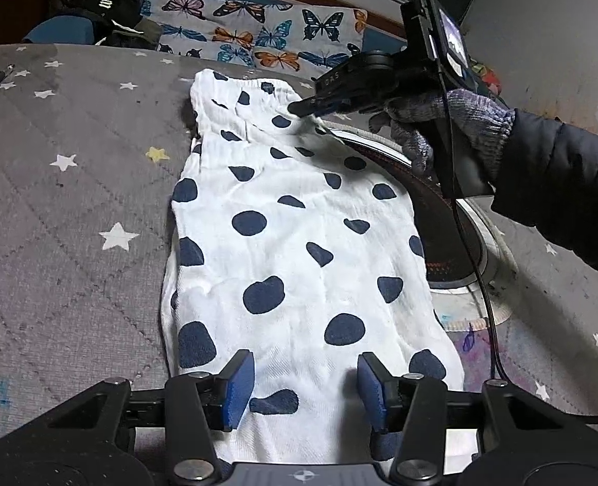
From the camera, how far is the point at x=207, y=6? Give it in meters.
1.551
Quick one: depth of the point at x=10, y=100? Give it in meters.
0.296
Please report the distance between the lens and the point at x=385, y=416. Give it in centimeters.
10.3
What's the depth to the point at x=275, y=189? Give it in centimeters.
28.1
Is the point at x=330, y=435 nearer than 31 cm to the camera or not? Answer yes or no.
Yes.
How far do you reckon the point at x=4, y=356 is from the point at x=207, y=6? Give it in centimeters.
187.5
